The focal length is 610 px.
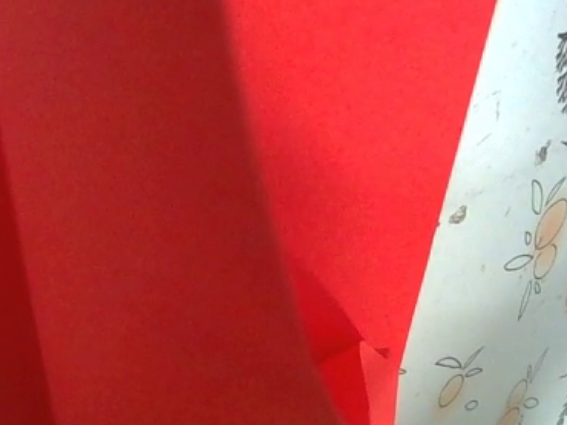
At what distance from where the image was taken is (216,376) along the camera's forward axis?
0.067 metres

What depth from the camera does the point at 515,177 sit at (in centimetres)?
11.5

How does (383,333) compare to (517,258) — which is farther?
(517,258)

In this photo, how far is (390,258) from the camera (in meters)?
0.092

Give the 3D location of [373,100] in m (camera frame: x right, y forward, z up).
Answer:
(0.011, 0.076, 0.014)

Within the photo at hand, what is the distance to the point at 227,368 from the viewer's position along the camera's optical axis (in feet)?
0.222

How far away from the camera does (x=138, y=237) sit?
5.9 cm

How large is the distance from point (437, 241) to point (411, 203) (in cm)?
1.8

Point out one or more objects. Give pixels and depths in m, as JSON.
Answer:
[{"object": "red sheet", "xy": [75, 181], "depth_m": 0.055}]

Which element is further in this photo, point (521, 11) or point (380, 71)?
point (521, 11)

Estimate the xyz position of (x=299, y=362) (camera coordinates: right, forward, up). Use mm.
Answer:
(2, 72, -18)

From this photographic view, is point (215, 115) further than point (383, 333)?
No

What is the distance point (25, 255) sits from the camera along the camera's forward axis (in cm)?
5.5

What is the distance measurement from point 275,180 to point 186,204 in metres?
0.014

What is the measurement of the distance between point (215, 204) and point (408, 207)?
0.037 meters

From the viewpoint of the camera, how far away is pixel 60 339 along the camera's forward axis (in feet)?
0.195

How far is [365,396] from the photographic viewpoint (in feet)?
0.300

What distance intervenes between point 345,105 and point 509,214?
60 millimetres
